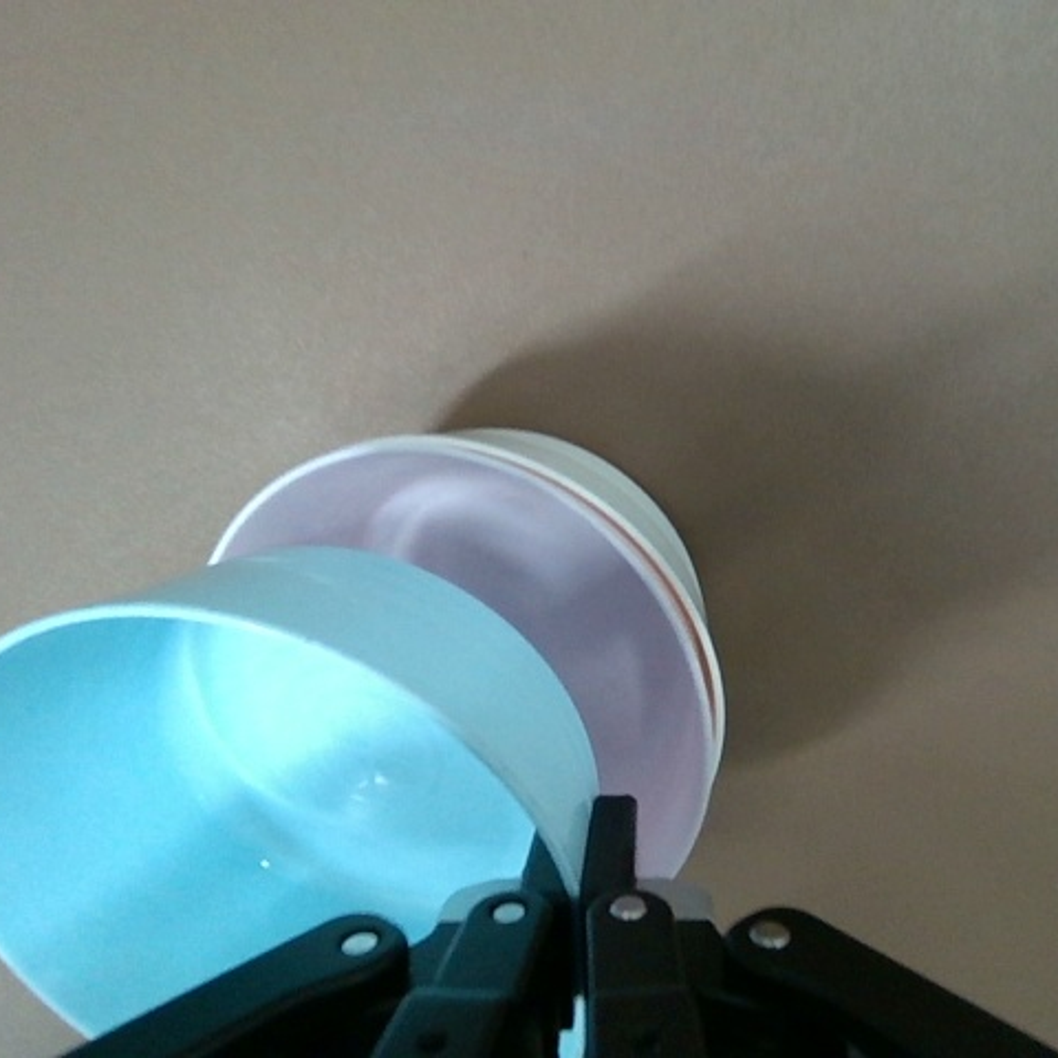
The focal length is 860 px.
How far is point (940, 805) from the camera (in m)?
0.232
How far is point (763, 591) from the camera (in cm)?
22.0
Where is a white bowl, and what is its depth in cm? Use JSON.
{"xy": [668, 558], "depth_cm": 19.8}
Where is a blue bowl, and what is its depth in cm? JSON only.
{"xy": [225, 772], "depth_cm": 18.4}
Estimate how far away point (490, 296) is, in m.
0.207
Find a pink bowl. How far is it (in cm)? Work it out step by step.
Position in the image: (534, 583)
Edge pixels: (333, 454), (722, 740)
Span in the image = √((722 - 333)² + (740 - 454)²) = 483 px
Real span ≈ 11.7 cm
Depth = focal length · real span / span in the image = 860 · 11.7 / 483 = 20.8 cm
